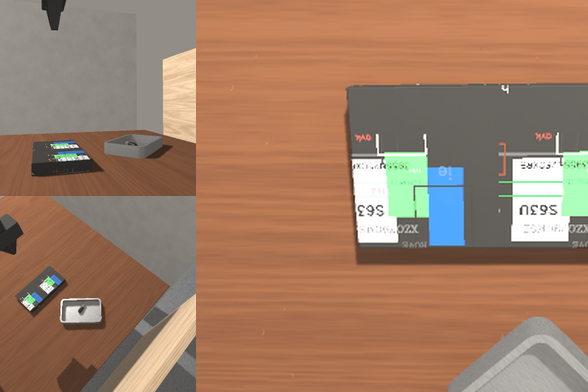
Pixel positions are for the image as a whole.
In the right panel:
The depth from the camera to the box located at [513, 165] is 0.326 metres.
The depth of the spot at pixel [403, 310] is 0.390 metres.
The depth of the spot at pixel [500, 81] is 0.335 metres.
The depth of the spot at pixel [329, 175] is 0.372 metres.
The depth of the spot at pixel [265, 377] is 0.424 metres.
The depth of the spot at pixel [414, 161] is 0.336 metres.
